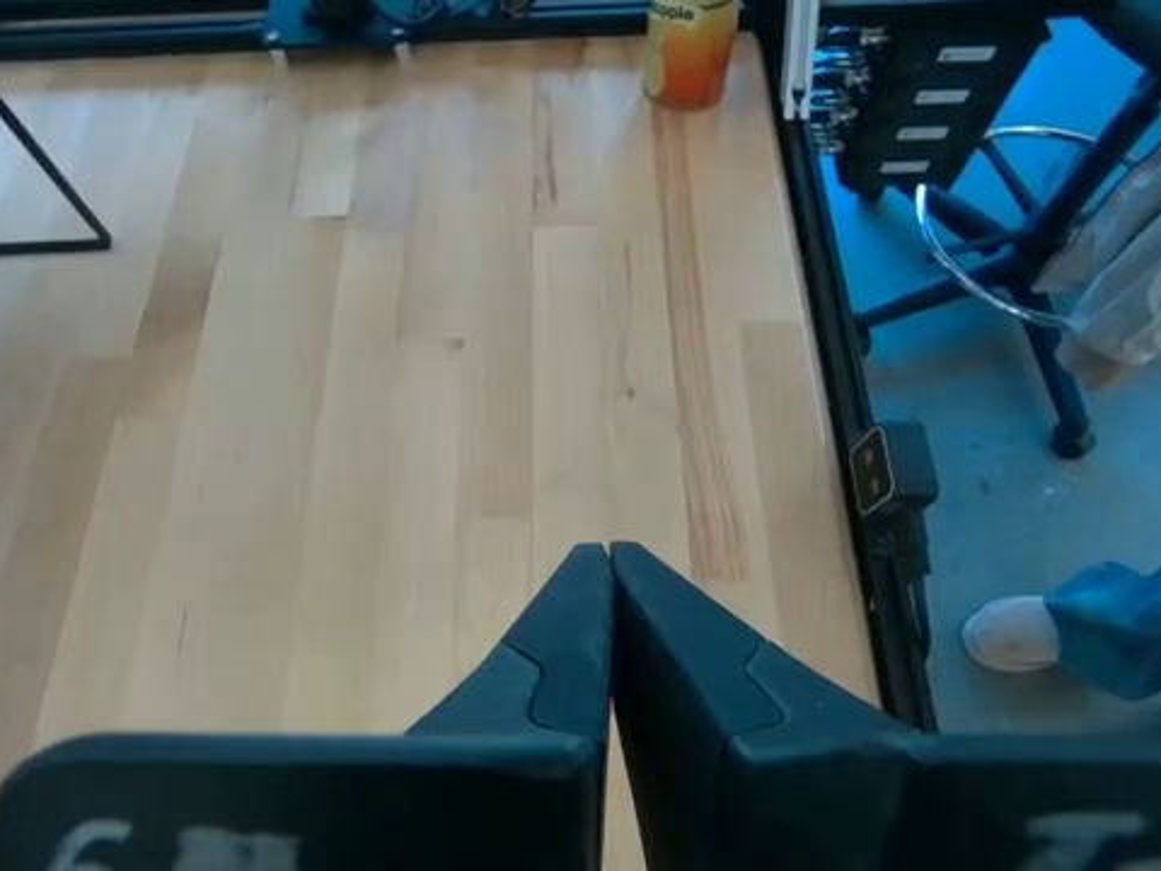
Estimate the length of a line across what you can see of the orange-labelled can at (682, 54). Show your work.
Real span ≈ 6.3 cm
Endpoints: (647, 54), (731, 54)
Span in the image = 731 − 647 = 84 px
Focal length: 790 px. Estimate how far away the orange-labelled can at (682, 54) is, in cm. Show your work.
Depth = focal length × real span ÷ span in the image = 790 × 6.3 ÷ 84 = 59.2 cm
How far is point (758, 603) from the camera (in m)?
0.457
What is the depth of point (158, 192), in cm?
61.7
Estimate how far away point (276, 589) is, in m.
0.474
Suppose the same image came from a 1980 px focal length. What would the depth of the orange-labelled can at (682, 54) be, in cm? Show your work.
Depth = focal length × real span ÷ span in the image = 1980 × 6.3 ÷ 84 = 148.5 cm
